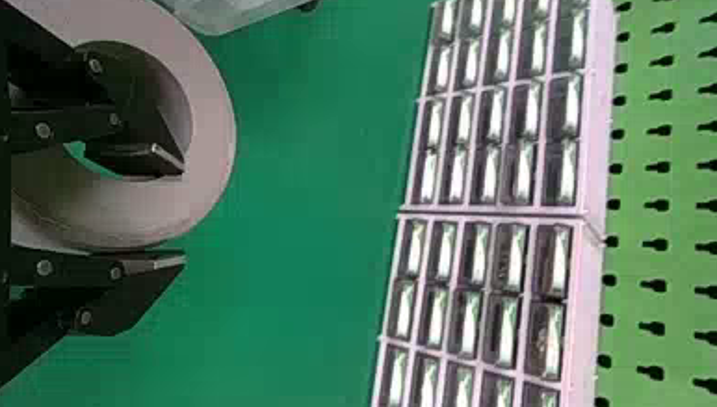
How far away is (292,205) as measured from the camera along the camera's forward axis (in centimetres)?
40.0

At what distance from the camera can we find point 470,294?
448 mm

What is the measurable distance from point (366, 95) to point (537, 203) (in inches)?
9.18

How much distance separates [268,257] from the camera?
14.76 inches

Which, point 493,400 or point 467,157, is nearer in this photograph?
point 493,400

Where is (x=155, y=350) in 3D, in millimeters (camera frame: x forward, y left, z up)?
(291, 151, -109)

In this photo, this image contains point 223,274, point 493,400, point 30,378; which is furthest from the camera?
point 493,400

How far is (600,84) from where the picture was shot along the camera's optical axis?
0.492 m

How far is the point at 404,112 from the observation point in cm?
55.7

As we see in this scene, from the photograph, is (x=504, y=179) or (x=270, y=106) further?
(x=504, y=179)

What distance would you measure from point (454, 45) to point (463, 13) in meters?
0.048

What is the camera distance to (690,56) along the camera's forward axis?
20.60 inches

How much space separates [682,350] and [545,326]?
19.2 centimetres

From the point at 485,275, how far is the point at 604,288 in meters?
0.185

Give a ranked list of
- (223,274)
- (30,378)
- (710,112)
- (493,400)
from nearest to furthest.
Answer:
1. (30,378)
2. (223,274)
3. (493,400)
4. (710,112)

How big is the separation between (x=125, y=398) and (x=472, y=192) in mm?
403

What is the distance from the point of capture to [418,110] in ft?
1.889

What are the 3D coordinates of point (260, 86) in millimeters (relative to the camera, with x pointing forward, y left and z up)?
(370, 90, 109)

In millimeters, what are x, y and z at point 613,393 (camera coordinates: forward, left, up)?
(479, -303, -225)

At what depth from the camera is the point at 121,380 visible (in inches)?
10.71

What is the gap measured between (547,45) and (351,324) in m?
0.405

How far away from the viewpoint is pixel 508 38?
512 mm

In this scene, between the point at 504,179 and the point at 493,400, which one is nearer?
the point at 493,400
